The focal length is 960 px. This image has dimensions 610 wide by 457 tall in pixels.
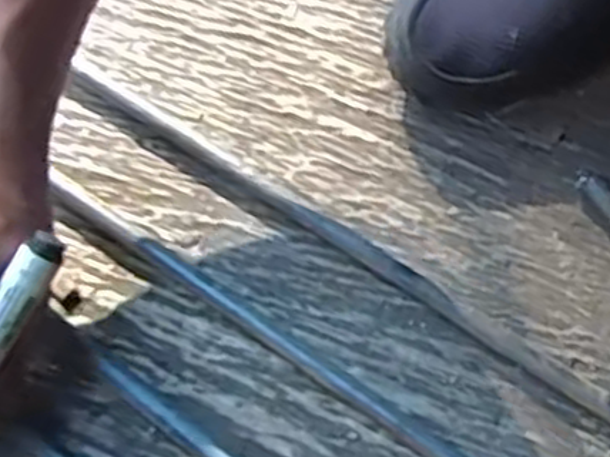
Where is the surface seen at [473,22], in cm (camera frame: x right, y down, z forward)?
(8.4, -10.2, 47.3)

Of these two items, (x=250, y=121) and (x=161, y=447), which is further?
(x=250, y=121)

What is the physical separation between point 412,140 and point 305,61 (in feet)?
0.25

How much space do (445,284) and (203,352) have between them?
0.12 m

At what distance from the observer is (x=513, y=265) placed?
0.47 m

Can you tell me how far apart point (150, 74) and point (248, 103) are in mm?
56

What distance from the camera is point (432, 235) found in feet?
1.57

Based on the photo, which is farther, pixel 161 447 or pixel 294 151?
pixel 294 151

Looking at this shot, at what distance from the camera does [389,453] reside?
0.43 metres

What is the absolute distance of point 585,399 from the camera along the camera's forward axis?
424 millimetres

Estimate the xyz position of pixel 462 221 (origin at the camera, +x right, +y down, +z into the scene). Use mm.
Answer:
(80, -4, 481)

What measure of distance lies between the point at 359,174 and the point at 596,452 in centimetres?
18.4

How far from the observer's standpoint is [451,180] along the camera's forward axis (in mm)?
491

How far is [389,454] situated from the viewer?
0.43 metres

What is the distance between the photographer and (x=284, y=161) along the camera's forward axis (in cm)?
50.7

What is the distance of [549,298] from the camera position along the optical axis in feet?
1.50

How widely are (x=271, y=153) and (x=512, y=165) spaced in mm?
125

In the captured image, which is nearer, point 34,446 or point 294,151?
point 34,446

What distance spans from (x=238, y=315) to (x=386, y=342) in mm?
72

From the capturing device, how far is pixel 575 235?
0.47 metres

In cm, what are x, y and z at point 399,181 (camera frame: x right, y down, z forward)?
(5.0, -2.4, 49.5)
